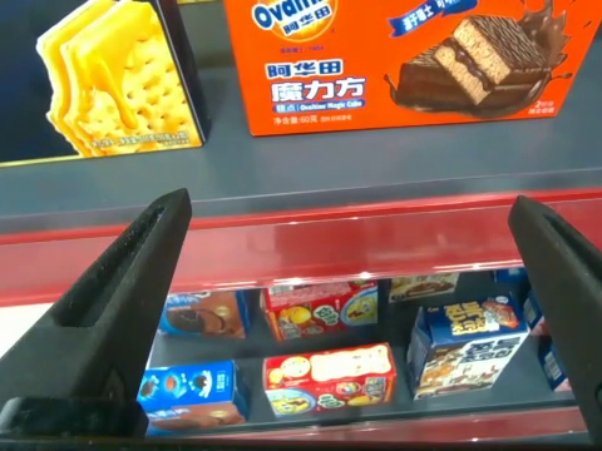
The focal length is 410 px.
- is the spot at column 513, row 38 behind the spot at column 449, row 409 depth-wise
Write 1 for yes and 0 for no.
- 0
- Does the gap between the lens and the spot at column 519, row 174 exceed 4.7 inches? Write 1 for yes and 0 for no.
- 1
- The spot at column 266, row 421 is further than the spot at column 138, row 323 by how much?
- 15.2 inches
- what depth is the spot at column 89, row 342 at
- 3.1 inches
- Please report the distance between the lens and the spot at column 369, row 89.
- 8.3 inches
